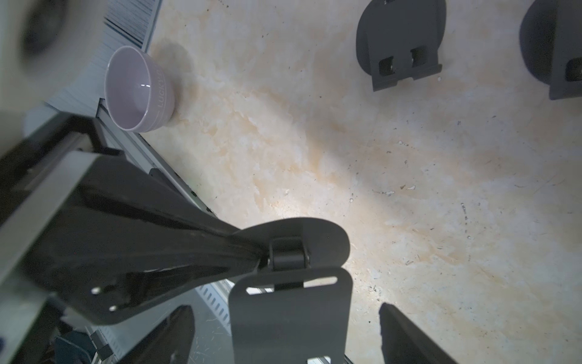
The estimated distance from the lavender bowl @ [138, 88] to the spot at [256, 73] is 225 mm.
Along the camera's viewing axis, the lavender bowl @ [138, 88] is 354 mm out.
In the real scene, the spot at [460, 142] and the spot at [441, 255] are separated by 111 mm, point to point.
The spot at [441, 255] has a depth from the camera of 218 mm.
The spot at [454, 125] has a depth from the camera of 202 mm.
